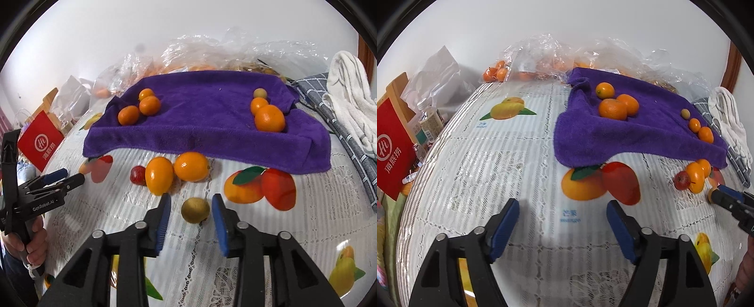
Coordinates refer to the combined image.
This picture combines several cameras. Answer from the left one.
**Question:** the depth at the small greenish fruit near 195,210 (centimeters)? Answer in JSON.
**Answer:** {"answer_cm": 11.6}

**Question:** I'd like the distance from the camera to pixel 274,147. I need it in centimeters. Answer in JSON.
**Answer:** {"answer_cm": 13.8}

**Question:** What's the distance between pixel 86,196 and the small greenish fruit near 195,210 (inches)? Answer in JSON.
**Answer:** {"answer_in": 6.5}

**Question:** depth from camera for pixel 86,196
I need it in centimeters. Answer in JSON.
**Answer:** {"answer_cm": 16.7}

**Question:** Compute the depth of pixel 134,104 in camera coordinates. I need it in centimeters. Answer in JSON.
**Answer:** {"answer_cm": 28.5}

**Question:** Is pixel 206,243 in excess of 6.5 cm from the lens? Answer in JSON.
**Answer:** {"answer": true}

